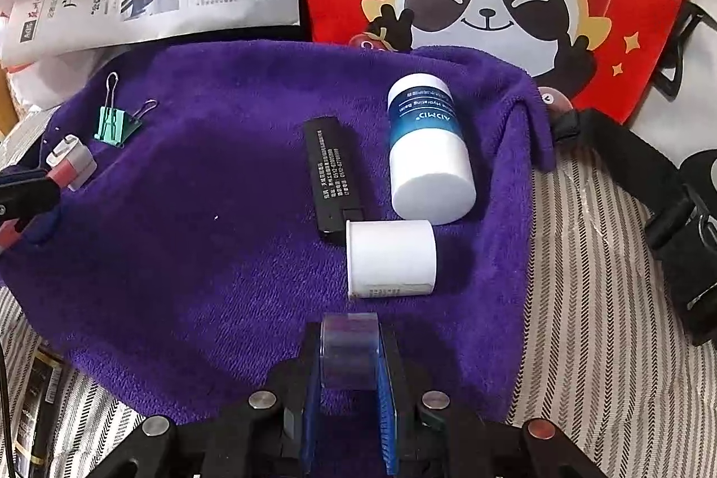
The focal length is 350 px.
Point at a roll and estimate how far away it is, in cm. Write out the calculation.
Position in the image: (391, 260)
Edges: (346, 260), (436, 258)
Size in pixels = √((436 − 346)² + (260 − 258)²) = 90 px
Physical size ≈ 3.1 cm
Distance = focal length × physical size ÷ size in pixels = 350 × 3.1 ÷ 90 = 12.1 cm
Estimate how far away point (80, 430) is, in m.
0.108
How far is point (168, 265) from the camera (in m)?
0.149
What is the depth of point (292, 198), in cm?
16.4
